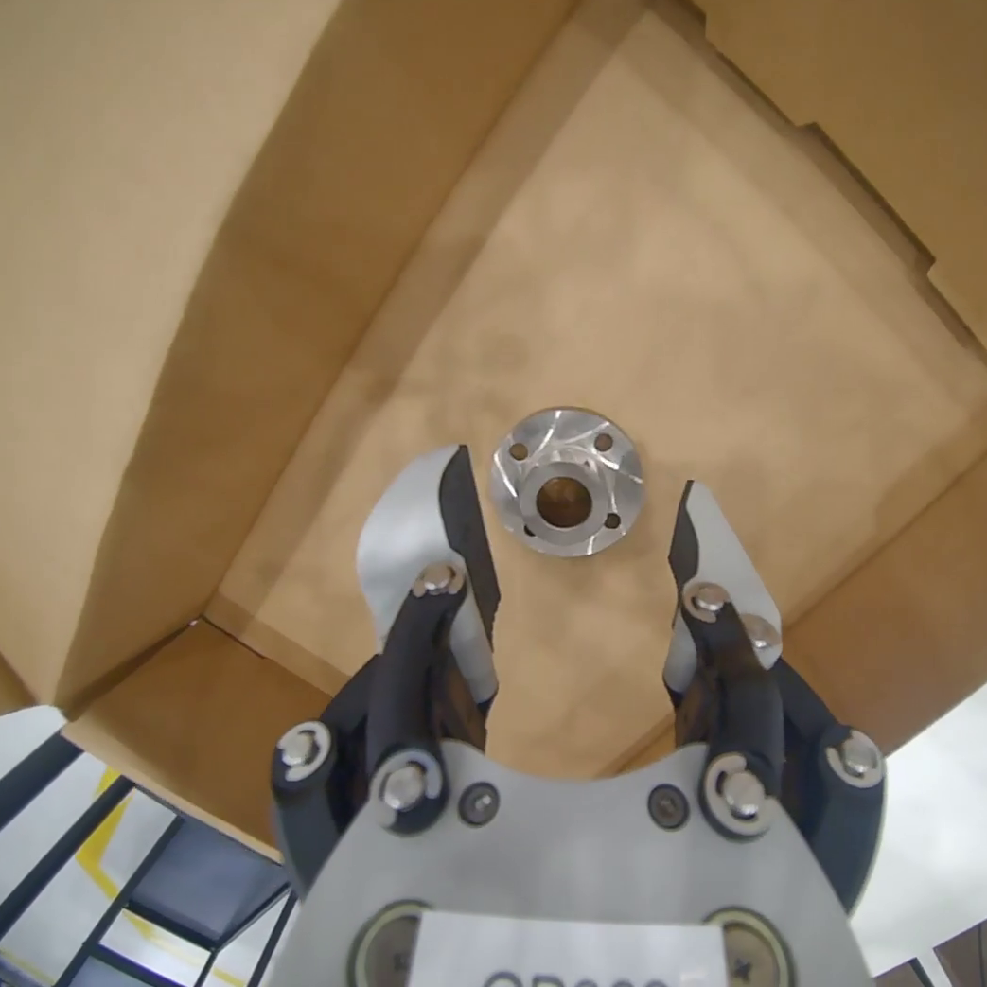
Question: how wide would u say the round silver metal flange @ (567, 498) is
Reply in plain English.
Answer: For the round silver metal flange @ (567, 498), the width is 5.3 cm.

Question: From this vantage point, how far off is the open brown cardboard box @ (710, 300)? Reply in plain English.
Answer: The z-distance from the camera to the open brown cardboard box @ (710, 300) is 14.3 cm.

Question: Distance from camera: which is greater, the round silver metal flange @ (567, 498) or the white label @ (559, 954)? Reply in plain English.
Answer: Comparing the round silver metal flange @ (567, 498) with the white label @ (559, 954), the object at greater depth is the round silver metal flange.

